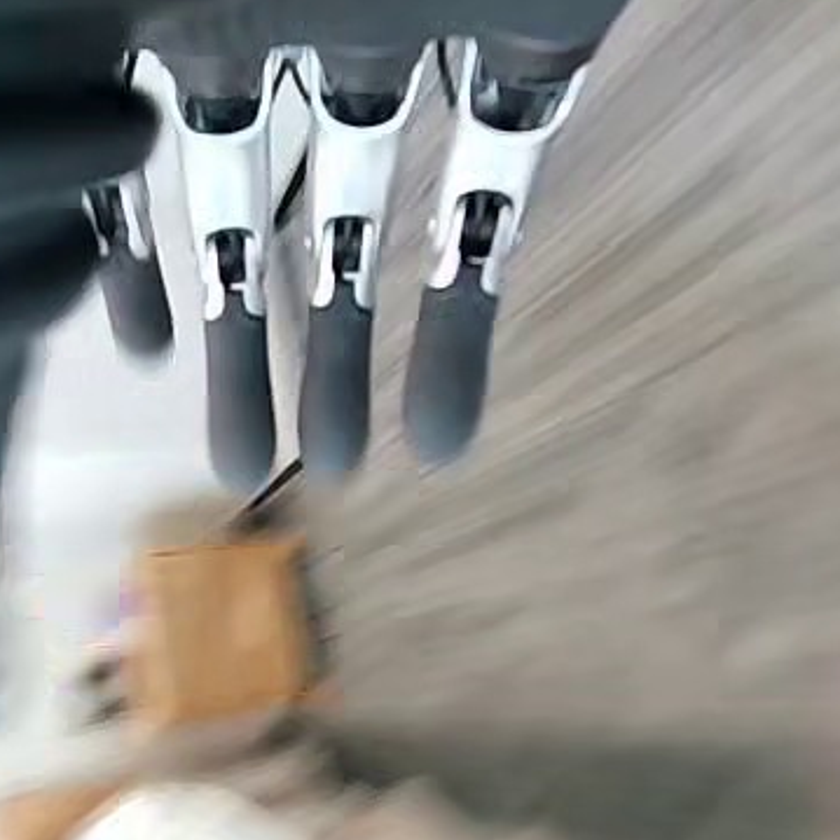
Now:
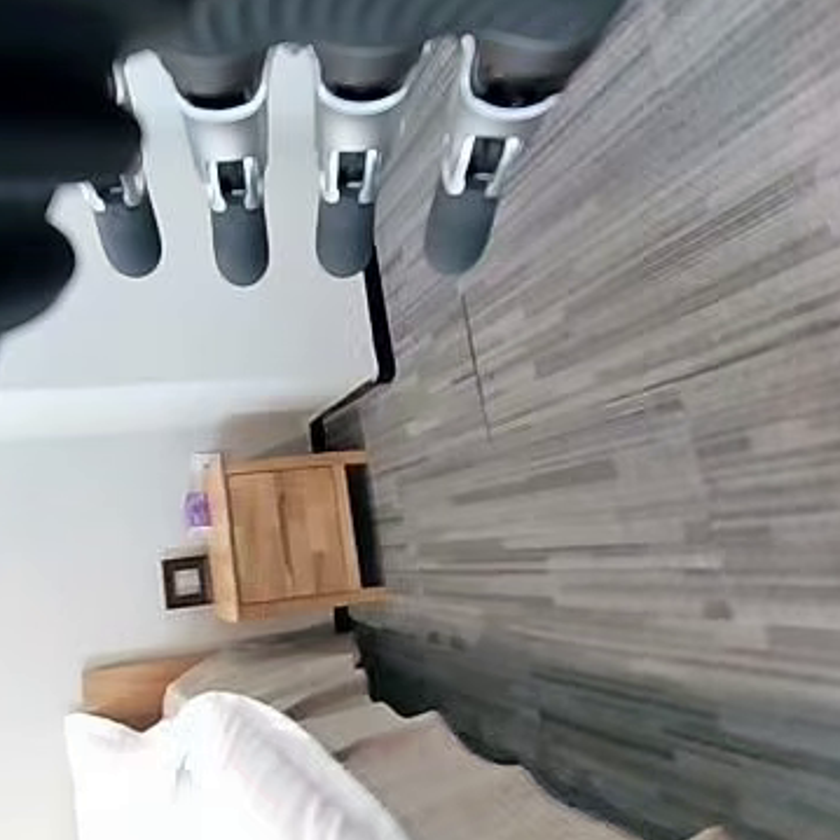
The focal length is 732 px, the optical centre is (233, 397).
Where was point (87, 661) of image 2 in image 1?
out of view
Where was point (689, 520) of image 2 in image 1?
[658, 548]
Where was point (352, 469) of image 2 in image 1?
[295, 551]
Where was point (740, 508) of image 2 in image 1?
[715, 524]
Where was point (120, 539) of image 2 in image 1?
[38, 643]
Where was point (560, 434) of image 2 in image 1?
[511, 476]
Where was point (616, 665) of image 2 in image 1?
[597, 732]
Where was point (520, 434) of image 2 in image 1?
[469, 483]
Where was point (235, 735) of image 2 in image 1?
out of view
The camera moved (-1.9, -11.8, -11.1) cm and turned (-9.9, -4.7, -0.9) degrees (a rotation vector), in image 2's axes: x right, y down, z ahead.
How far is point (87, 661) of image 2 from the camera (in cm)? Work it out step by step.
Match in image 1: out of view, so can't triangulate
Depth by eye ≈ 196.3 cm
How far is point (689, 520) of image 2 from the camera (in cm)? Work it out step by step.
Match in image 1: (658, 548)
Lens distortion: small
With the camera's turn undone = (658, 548) rotated by (9.9, 4.7, 0.9) degrees = (730, 431)
Parallax in y = 431 - 520 = -89 px
Pixels from centre = 431 - 397 = 34 px
Depth = (focal length · move down - pixels from centre · move ahead) / parallax = (732 · (-11.8) - 34 · (-11.1)) / (-89) = (-8637.6 - (-377.4)) / (-89) = -8260.2 / (-89) = 92.8 cm
